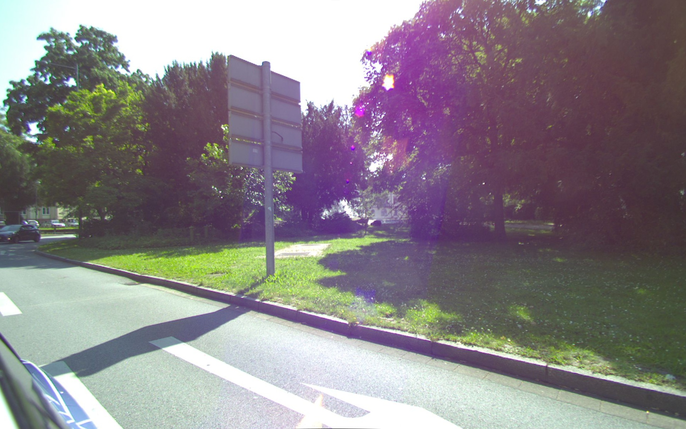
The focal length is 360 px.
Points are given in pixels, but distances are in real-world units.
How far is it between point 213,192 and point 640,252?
15.9m

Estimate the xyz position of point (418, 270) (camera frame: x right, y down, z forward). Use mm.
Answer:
(1895, 1294, 8325)

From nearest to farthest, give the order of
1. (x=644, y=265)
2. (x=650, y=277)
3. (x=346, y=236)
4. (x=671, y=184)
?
(x=650, y=277)
(x=644, y=265)
(x=671, y=184)
(x=346, y=236)

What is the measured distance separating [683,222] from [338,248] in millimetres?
10308

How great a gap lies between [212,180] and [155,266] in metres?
8.54

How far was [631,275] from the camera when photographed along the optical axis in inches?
263

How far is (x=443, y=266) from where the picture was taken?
8.53 meters

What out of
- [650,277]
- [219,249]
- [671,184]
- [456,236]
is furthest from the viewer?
[456,236]

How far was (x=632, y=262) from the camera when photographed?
8315 millimetres

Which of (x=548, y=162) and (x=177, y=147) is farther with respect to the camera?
(x=177, y=147)

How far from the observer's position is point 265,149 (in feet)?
26.6

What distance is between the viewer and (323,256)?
10.7m

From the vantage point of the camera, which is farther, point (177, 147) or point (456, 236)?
point (177, 147)

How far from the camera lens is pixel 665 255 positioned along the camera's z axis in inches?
355

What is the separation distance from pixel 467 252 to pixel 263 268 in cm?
637

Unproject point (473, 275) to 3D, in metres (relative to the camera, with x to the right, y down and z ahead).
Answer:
(2.81, 1.24, 7.37)

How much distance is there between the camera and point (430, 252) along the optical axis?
11488 millimetres

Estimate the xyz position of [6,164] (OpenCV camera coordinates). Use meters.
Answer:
(-51.08, -7.33, 54.97)

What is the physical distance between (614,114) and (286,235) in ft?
55.1

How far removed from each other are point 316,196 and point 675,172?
20.3 metres

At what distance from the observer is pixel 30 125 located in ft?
96.4

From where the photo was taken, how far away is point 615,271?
7.11 metres

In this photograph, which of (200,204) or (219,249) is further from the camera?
(200,204)
